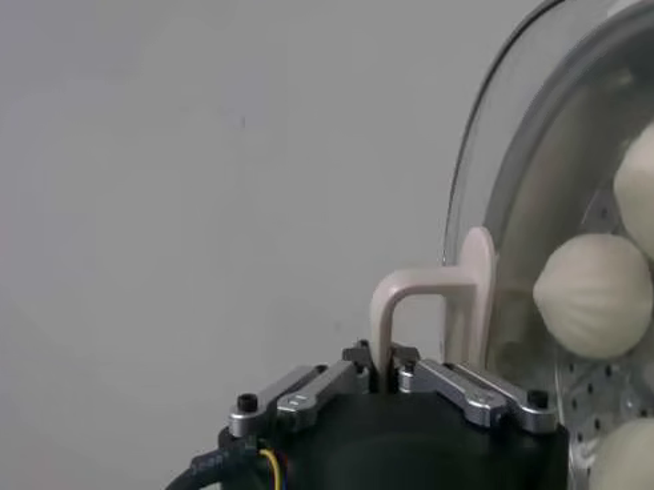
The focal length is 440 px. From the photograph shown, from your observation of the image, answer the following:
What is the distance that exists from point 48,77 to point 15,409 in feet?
1.246

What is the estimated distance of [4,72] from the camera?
51.0 cm

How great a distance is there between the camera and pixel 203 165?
1.684 ft

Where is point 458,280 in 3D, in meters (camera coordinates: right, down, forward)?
(0.067, 0.018, 0.219)

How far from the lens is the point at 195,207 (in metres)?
0.515

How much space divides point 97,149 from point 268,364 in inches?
12.35

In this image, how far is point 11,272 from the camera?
51.8 centimetres

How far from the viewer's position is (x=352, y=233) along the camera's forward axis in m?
0.516

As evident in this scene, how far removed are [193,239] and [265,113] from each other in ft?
0.546

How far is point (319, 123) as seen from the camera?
1.673 ft

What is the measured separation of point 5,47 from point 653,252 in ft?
2.097

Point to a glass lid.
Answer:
[512, 147]

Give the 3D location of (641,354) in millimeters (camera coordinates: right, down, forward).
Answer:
(185, 65, 243)

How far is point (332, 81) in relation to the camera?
1.663ft

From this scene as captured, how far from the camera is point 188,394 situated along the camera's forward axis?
524mm
